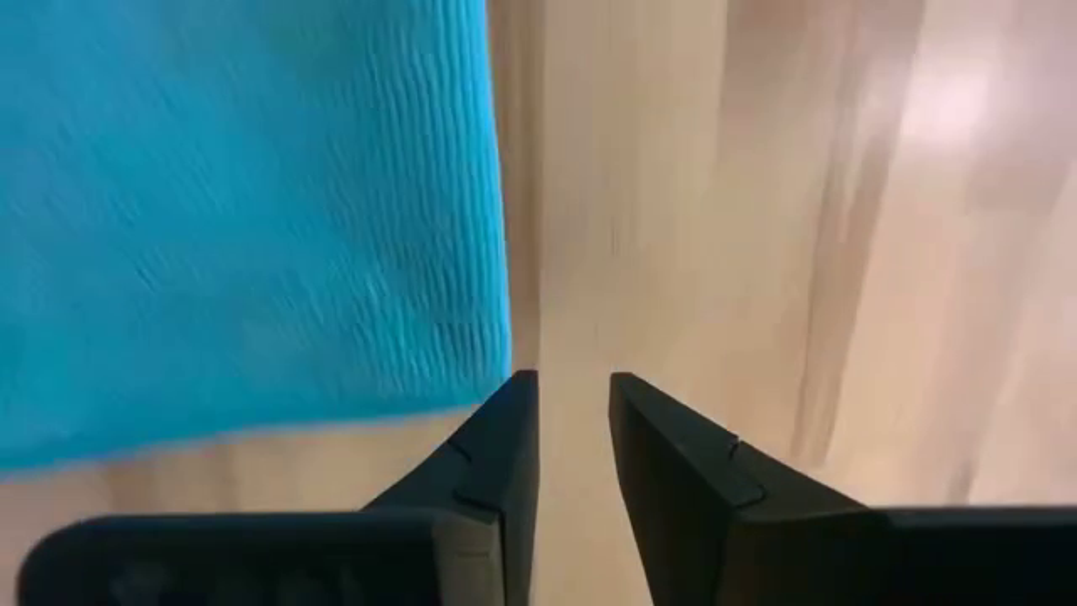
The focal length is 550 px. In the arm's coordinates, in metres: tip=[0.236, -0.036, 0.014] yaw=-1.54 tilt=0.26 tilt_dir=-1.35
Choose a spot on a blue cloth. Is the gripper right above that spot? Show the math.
Blue cloth: pixel (253, 238)
Going straight down, the gripper lands at: (549, 343)
Gap right in the image ≈ -0.063 m
Gap up in the image ≈ 0.029 m
Image right, in the arm's axes = (cos(yaw), sin(yaw)) = (cos(-1.54), sin(-1.54)) = (0.031, -1.000)
Image up, in the arm's axes = (-sin(yaw), cos(yaw)) = (1.000, 0.031)
Move = gap right * image right + gap up * image up = -0.063 * (0.031, -1.000) + 0.029 * (1.000, 0.031) = (0.027, 0.064) m
New position = tip + move = (0.236, -0.036) + (0.027, 0.064) = (0.263, 0.028) m
Length of the move = sqrt(0.027^2 + 0.064^2) = 0.069 m
Lined up (within 0.02 m)? 0.069 >= 0.02, so no
